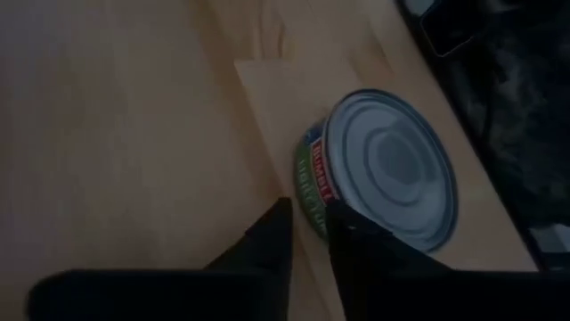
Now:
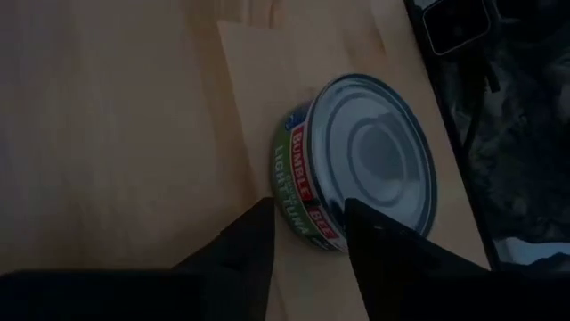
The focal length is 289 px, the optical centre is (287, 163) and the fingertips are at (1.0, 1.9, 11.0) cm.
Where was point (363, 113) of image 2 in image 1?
[375, 123]
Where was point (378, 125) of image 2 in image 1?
[391, 132]
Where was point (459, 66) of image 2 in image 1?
[463, 63]
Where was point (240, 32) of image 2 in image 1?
[255, 68]
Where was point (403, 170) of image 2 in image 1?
[421, 171]
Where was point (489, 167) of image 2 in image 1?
[516, 154]
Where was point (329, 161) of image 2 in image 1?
[348, 169]
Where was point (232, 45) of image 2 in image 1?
[249, 79]
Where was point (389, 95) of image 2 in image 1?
[398, 104]
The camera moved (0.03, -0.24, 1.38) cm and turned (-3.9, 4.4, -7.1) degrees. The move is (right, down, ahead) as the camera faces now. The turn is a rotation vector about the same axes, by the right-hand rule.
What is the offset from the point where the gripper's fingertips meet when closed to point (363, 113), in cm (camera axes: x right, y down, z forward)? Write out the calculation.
Match in image 1: (375, 123)
Lens distortion: small
With the camera's turn undone = (375, 123) rotated by (3.9, -4.4, 7.1) degrees = (357, 114)
Shift in x = 357 - 363 = -6 px, too small to triangulate
Estimated depth ≈ 13.2 cm
Right of the camera = (x - centre x) * depth / focal length = (363 - 287) * 13.2 / 289 = 3.5 cm
Down from the camera = (y - centre y) * depth / focal length = (113 - 163) * 13.2 / 289 = -2.3 cm
From the fingertips = (right, down, depth) - fingertips = (3.5, -2.3, 13.2) - (1.0, 1.9, 11.0) = (2.5, -4.2, 2.2) cm
Between the fingers? no
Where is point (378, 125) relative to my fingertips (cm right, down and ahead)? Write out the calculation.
Match in image 1: (391, 132)
Lens distortion: small
With the camera's turn undone = (391, 132) rotated by (3.9, -4.4, 7.1) degrees = (371, 125)
Shift in x = 371 - 378 = -7 px, too small to triangulate
Estimated depth ≈ 13.7 cm
Right of the camera = (x - centre x) * depth / focal length = (378 - 287) * 13.7 / 289 = 4.3 cm
Down from the camera = (y - centre y) * depth / focal length = (125 - 163) * 13.7 / 289 = -1.8 cm
From the fingertips = (right, down, depth) - fingertips = (4.3, -1.8, 13.7) - (1.0, 1.9, 11.0) = (3.3, -3.7, 2.7) cm
Between the fingers? no
